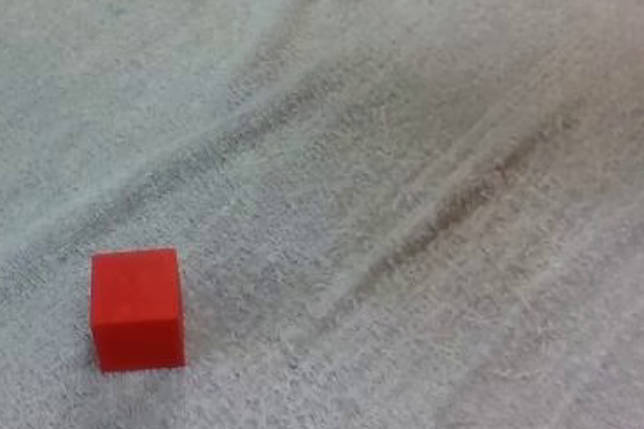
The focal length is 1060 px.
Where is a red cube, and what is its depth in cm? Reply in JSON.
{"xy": [133, 284], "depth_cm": 47.5}
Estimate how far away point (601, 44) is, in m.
0.62
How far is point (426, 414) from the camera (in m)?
0.46
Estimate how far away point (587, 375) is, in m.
0.47
